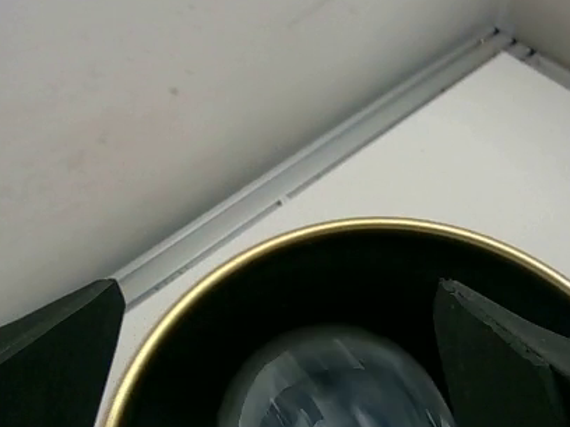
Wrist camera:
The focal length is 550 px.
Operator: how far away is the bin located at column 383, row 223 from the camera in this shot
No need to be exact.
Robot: 26 centimetres
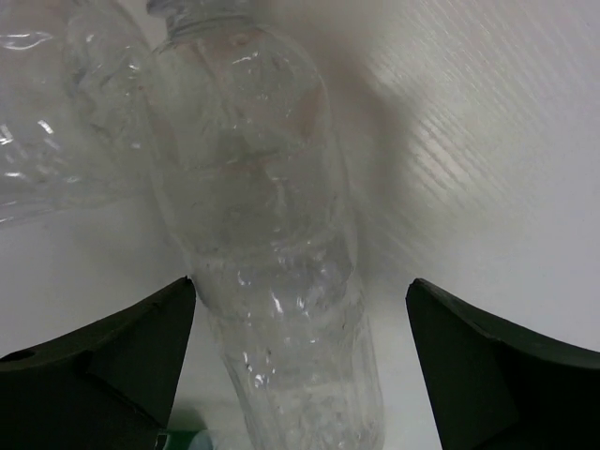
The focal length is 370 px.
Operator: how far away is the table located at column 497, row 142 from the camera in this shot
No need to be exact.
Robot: 15 centimetres
